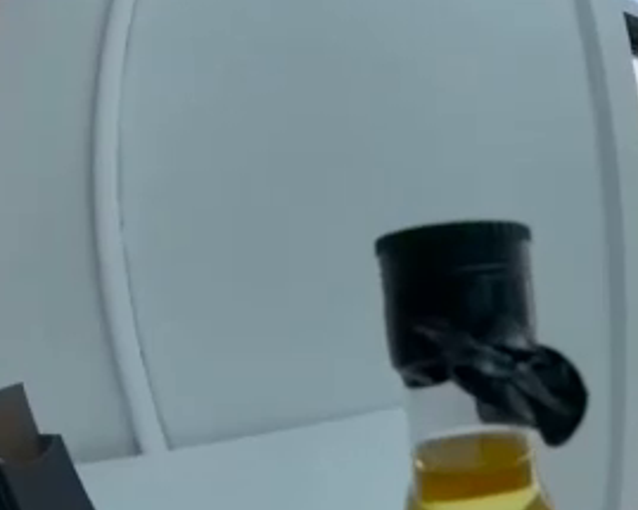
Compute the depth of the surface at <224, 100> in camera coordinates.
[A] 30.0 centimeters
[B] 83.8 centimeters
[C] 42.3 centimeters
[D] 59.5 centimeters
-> [D] 59.5 centimeters
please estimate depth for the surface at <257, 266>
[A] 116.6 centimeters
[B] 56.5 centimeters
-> [B] 56.5 centimeters
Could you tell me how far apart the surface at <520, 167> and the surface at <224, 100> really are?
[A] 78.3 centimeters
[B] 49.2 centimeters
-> [B] 49.2 centimeters
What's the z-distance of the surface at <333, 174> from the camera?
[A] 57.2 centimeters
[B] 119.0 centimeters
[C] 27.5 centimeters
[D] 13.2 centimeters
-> [A] 57.2 centimeters
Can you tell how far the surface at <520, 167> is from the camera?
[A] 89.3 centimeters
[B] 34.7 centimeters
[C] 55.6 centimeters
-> [C] 55.6 centimeters
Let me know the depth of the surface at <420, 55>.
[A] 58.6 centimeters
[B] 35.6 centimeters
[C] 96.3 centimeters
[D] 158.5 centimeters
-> [A] 58.6 centimeters
